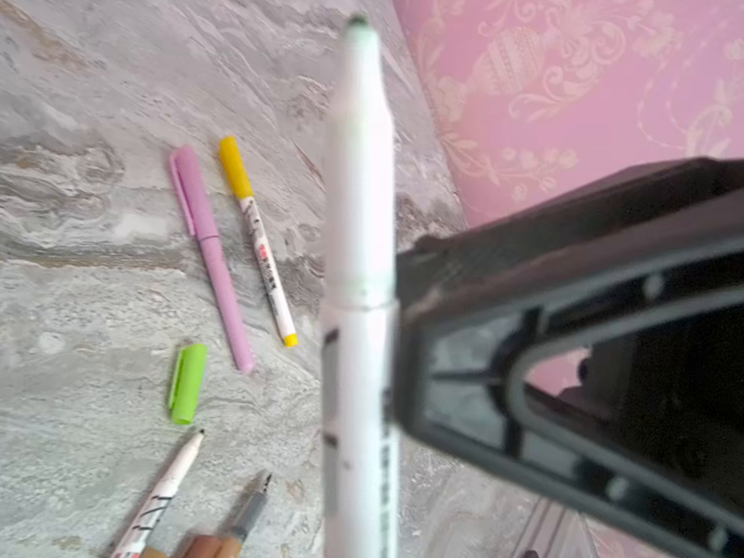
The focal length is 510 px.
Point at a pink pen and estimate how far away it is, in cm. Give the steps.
Location: (184, 161)
Edges: (179, 148), (243, 371)
Size in the image = √((243 - 179)² + (371 - 148)²) = 232 px
Physical size ≈ 13.5 cm
Depth = focal length × physical size / size in the image = 510 × 13.5 / 232 = 29.7 cm
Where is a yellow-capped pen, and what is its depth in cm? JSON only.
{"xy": [229, 151], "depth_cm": 35.1}
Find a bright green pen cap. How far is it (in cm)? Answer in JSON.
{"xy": [184, 391], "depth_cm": 27.3}
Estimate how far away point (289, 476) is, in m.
0.326
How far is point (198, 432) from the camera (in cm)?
27.4
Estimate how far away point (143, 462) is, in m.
0.253
